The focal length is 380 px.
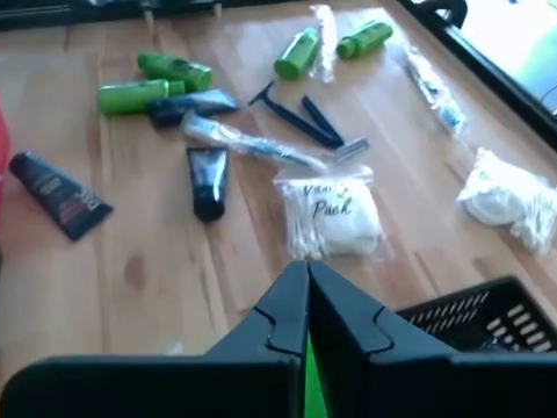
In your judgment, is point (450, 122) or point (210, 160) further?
point (450, 122)

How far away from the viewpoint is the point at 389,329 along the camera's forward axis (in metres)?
0.066

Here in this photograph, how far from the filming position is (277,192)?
0.377 metres

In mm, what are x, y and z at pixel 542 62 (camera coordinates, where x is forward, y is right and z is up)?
(2154, 1527, 850)

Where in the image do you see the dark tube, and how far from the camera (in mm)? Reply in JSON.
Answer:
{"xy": [207, 182], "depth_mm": 351}

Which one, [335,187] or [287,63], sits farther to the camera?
[287,63]

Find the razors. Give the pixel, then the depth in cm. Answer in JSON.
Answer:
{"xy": [295, 117], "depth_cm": 43.7}

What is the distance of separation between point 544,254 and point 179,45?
51.0 centimetres

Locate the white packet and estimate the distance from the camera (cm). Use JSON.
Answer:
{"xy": [328, 215], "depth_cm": 33.5}

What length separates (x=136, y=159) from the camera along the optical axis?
1.296ft

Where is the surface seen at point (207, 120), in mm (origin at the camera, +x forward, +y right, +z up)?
(414, -79, 98)

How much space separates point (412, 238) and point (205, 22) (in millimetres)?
452

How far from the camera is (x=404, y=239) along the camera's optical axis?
1.158ft

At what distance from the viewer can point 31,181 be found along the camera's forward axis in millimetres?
344

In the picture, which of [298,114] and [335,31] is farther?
[335,31]

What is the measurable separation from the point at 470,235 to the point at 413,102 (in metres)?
0.198

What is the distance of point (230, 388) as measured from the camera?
0.034 meters

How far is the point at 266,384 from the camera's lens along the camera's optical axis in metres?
0.034

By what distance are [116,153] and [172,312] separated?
19.3 centimetres

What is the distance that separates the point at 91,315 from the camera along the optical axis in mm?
296
